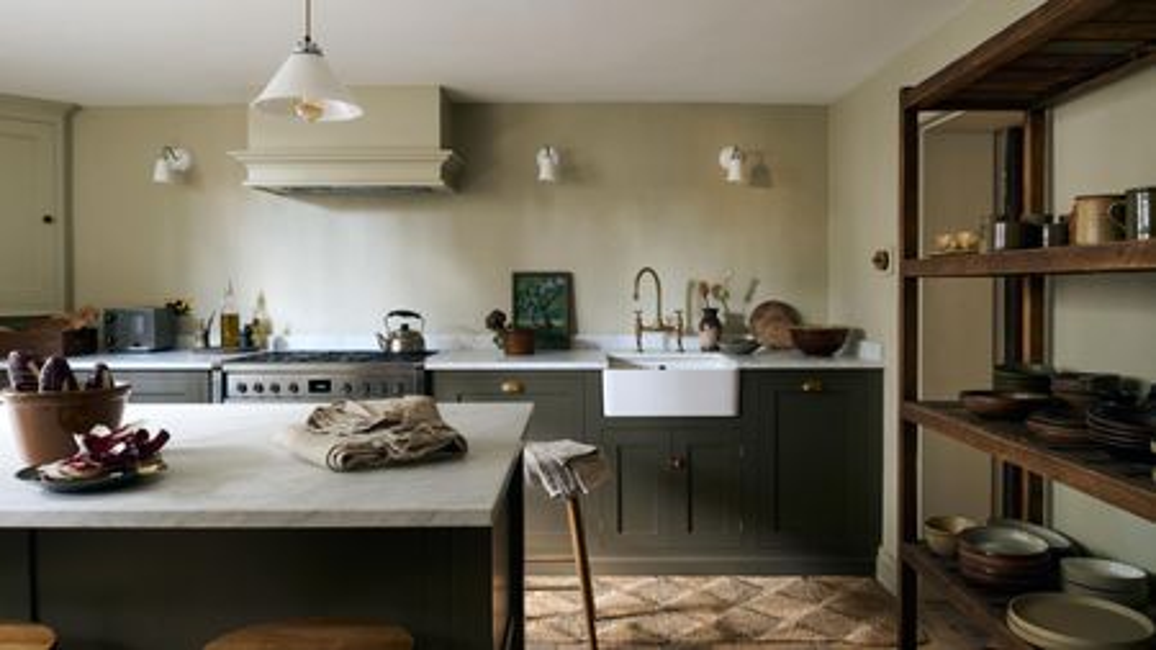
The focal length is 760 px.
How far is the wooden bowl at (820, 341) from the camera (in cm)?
342.8
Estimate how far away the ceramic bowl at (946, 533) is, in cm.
223.0
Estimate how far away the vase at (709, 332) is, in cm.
375.6
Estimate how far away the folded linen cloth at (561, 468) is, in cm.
224.6
